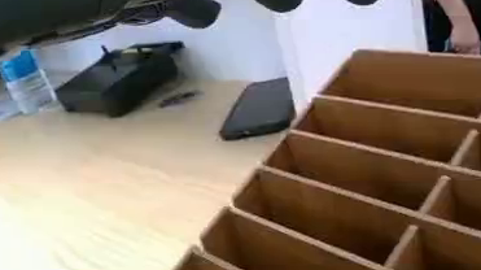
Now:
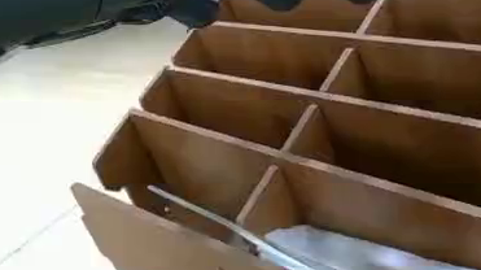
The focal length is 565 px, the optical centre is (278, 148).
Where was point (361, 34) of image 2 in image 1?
[424, 214]
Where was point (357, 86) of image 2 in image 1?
[419, 263]
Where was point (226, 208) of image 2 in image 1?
out of view
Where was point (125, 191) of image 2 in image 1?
out of view
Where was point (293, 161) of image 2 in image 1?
out of view
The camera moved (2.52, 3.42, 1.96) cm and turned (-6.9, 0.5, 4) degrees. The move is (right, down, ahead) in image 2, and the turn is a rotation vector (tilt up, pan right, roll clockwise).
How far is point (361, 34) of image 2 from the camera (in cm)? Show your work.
Same point in image 1: (424, 214)
Lens distortion: small
With the camera's turn undone = (424, 214) rotated by (6.9, -0.5, -4) degrees = (420, 136)
Parallax in y = 136 - 34 = 102 px
Pixels from centre = 136 - 148 = -12 px
Depth = (focal length * move down - pixels from centre * move ahead) / parallax = (565 * 3.42 - (-12) * 1.96) / 102 = (1932.3 - (-23.52)) / 102 = 1955.82 / 102 = 19.2 cm
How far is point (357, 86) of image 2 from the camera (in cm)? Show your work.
Same point in image 1: (419, 263)
Lens distortion: small
With the camera's turn undone = (419, 263) rotated by (6.9, -0.5, -4) degrees = (417, 184)
Parallax in y = 184 - 86 = 98 px
Pixels from centre = 184 - 148 = 36 px
Depth = (focal length * move down - pixels from centre * move ahead) / parallax = (565 * 3.42 - 36 * 1.96) / 98 = (1932.3 - 70.56) / 98 = 1861.74 / 98 = 19.0 cm
